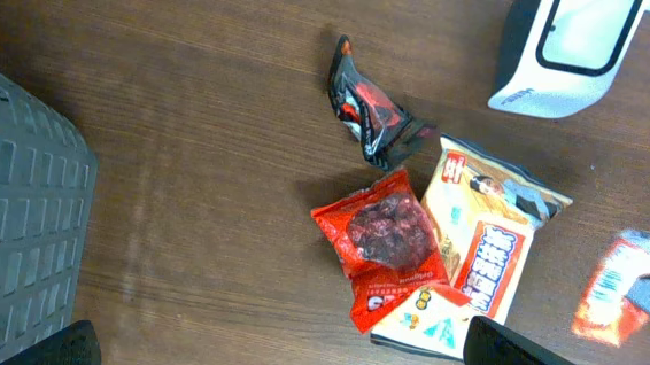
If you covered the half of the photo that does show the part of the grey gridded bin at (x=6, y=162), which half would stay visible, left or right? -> Right
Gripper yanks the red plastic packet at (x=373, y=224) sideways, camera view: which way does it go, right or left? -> Left
